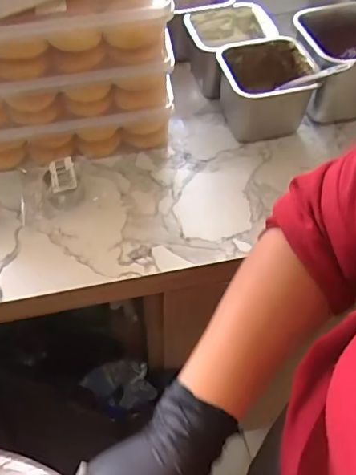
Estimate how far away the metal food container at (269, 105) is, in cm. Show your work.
Edge pixels: (269, 38), (269, 139)
True size ≈ 14.1 cm
Apparent size = 139 - 38 = 101 px
Focal length ≈ 470 px
Distance = focal length * true size / apparent size = 470 * 14.1 / 101 = 65.6 cm
